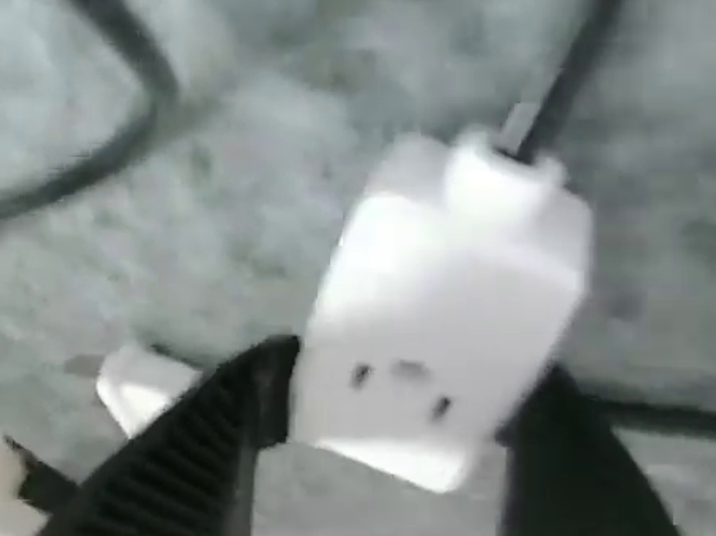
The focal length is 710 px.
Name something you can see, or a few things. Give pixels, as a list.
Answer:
- white outlet socket (448,270)

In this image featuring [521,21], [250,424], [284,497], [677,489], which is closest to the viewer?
[521,21]

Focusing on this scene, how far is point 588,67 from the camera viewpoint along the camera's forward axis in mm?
79

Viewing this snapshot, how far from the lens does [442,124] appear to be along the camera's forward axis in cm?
9.1

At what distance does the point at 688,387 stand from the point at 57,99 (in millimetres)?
107

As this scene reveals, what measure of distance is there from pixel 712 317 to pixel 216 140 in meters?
0.075

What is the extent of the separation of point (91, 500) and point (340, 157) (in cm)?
5.4

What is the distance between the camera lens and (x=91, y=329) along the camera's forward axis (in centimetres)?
15.9

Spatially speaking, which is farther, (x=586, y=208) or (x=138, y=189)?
(x=138, y=189)

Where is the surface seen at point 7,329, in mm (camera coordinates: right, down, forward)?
(-82, 14, 172)

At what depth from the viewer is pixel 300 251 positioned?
0.119 meters

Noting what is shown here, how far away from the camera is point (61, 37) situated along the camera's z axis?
0.104m

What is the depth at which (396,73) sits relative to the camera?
0.088 meters

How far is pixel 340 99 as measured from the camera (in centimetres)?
9.4

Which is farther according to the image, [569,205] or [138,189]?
[138,189]

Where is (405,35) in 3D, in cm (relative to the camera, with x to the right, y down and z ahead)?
(0.6, -2.8, 8.4)

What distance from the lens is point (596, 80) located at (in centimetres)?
8.0
